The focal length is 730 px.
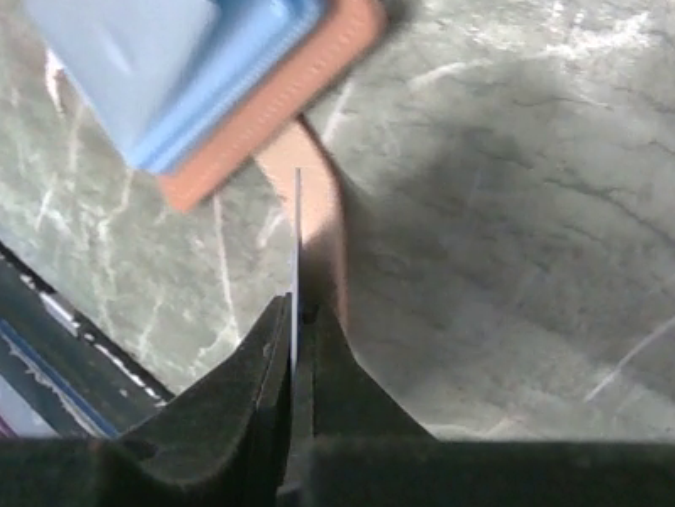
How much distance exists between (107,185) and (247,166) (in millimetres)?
82

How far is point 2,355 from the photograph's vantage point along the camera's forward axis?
424 mm

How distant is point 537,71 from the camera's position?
0.121 m

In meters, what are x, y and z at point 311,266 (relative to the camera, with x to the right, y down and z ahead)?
(-0.006, 0.003, 0.179)

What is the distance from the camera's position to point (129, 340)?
297mm

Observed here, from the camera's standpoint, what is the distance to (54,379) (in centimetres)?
38.5

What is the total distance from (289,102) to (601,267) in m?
0.069

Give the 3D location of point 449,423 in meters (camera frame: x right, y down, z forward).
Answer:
(0.027, 0.041, 0.181)

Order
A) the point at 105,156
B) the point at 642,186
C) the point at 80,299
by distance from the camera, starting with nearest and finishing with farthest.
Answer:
the point at 642,186, the point at 105,156, the point at 80,299

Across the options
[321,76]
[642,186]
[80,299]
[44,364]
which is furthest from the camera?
[44,364]

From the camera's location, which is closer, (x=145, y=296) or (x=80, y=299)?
(x=145, y=296)

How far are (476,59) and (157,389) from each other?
0.708 feet

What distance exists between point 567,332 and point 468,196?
32 millimetres

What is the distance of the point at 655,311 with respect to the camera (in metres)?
0.128

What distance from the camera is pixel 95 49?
0.172 m

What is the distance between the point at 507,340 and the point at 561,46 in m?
0.064

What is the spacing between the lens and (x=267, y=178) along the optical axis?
18.3 cm

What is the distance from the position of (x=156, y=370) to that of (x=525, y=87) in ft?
0.696

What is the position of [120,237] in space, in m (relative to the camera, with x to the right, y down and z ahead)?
(-0.077, -0.006, 0.258)

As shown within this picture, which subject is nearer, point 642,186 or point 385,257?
point 642,186

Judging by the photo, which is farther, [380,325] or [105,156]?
[105,156]

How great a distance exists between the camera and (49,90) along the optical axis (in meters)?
0.244

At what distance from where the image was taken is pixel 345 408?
88mm
